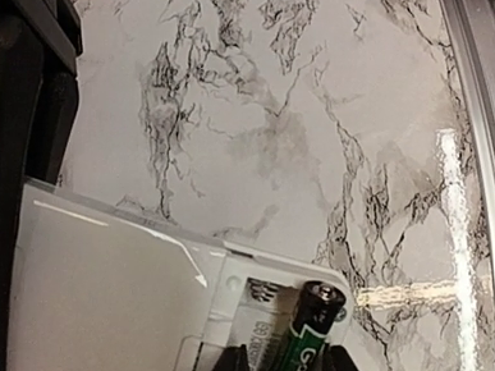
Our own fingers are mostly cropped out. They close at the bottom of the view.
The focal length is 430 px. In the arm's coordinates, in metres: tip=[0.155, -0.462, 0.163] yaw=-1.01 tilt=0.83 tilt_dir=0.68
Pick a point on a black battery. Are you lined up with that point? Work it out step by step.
Black battery: at (298, 349)
Spot straight below the gripper: (284, 365)
Error right in the picture ≈ 0.004 m
Error up in the picture ≈ 0.005 m
Picture right, in the arm's axes = (cos(yaw), sin(yaw)) = (cos(-1.01), sin(-1.01)) = (0.532, -0.847)
Picture up, in the arm's axes = (-sin(yaw), cos(yaw)) = (0.847, 0.532)
Move = error right × picture right + error up × picture up = 0.004 × (0.532, -0.847) + 0.005 × (0.847, 0.532) = (0.006, -0.001) m
New position = tip + move = (0.155, -0.462) + (0.006, -0.001) = (0.161, -0.463) m
Length of the move = √(0.006² + (-0.001)²) = 0.006 m
Lined up (within 0.02 m)? 0.006 < 0.02, so yes
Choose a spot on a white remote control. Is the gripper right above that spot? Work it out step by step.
White remote control: at (106, 311)
Spot straight below the gripper: (284, 365)
Error right in the picture ≈ -0.034 m
Error up in the picture ≈ 0.011 m
Picture right, in the arm's axes = (cos(yaw), sin(yaw)) = (cos(-1.01), sin(-1.01)) = (0.532, -0.847)
Picture up, in the arm's axes = (-sin(yaw), cos(yaw)) = (0.847, 0.532)
Move = error right × picture right + error up × picture up = -0.034 × (0.532, -0.847) + 0.011 × (0.847, 0.532) = (-0.009, 0.035) m
New position = tip + move = (0.155, -0.462) + (-0.009, 0.035) = (0.146, -0.427) m
Length of the move = √((-0.009)² + 0.035²) = 0.036 m
Lined up (within 0.02 m)? 0.036 ≥ 0.02, so no
